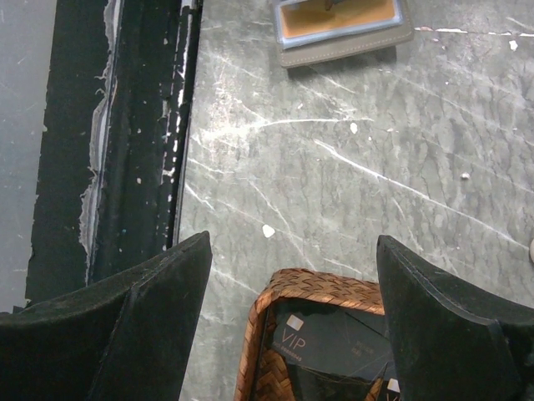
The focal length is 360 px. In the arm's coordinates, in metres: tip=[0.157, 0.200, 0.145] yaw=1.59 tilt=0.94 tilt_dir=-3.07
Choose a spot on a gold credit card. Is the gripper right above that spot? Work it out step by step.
Gold credit card: at (307, 20)
Where the gripper would land: (309, 234)
Gap right in the picture ≈ -0.001 m
Gap up in the picture ≈ 0.165 m
Picture right, in the arm's axes = (cos(yaw), sin(yaw)) = (cos(1.59), sin(1.59)) = (-0.019, 1.000)
Picture up, in the arm's axes = (-sin(yaw), cos(yaw)) = (-1.000, -0.019)
Move = gap right × picture right + gap up × picture up = -0.001 × (-0.019, 1.000) + 0.165 × (-1.000, -0.019) = (-0.165, -0.004) m
Target = tip + move = (0.157, 0.200) + (-0.165, -0.004) = (-0.008, 0.196) m
Distance to move = √((-0.165)² + (-0.004)²) = 0.165 m
Lined up (within 0.02 m)? 0.165 ≥ 0.02, so no
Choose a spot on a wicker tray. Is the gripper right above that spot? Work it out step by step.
Wicker tray: at (294, 283)
Where the gripper would land: (309, 234)
Gap right in the picture ≈ -0.007 m
Gap up in the picture ≈ -0.030 m
Picture right, in the arm's axes = (cos(yaw), sin(yaw)) = (cos(1.59), sin(1.59)) = (-0.019, 1.000)
Picture up, in the arm's axes = (-sin(yaw), cos(yaw)) = (-1.000, -0.019)
Move = gap right × picture right + gap up × picture up = -0.007 × (-0.019, 1.000) + (-0.030) × (-1.000, -0.019) = (0.030, -0.006) m
Target = tip + move = (0.157, 0.200) + (0.030, -0.006) = (0.187, 0.194) m
Distance to move = √(0.030² + (-0.006)²) = 0.031 m
Lined up (within 0.02 m)? 0.031 ≥ 0.02, so no
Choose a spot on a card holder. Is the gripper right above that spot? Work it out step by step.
Card holder: at (331, 49)
Where the gripper would land: (309, 234)
Gap right in the picture ≈ 0.018 m
Gap up in the picture ≈ 0.143 m
Picture right, in the arm's axes = (cos(yaw), sin(yaw)) = (cos(1.59), sin(1.59)) = (-0.019, 1.000)
Picture up, in the arm's axes = (-sin(yaw), cos(yaw)) = (-1.000, -0.019)
Move = gap right × picture right + gap up × picture up = 0.018 × (-0.019, 1.000) + 0.143 × (-1.000, -0.019) = (-0.143, 0.015) m
Target = tip + move = (0.157, 0.200) + (-0.143, 0.015) = (0.014, 0.215) m
Distance to move = √((-0.143)² + 0.015²) = 0.144 m
Lined up (within 0.02 m)? 0.144 ≥ 0.02, so no
